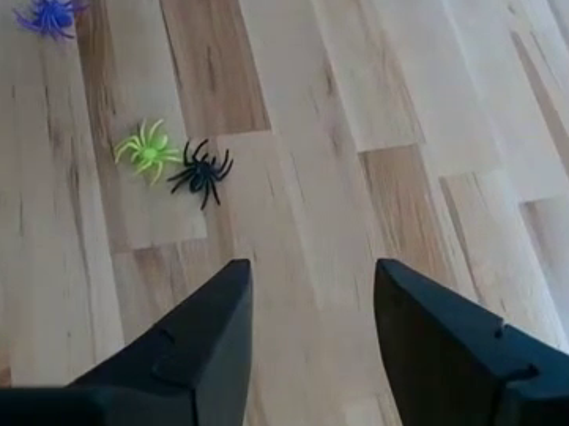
Sweeping your eyes across the image from right to left, which do you reach first, the purple spider at (54, 11) or the yellow-green plastic spider at (148, 145)?
Answer: The yellow-green plastic spider
If this photo were printed on thin paper and viewed from the back against a light, which side would the purple spider at (54, 11) be on, left or right?
Answer: Right
If the camera wanted to lean toward the yellow-green plastic spider at (148, 145), which way would it lean, left or right?
Answer: Left
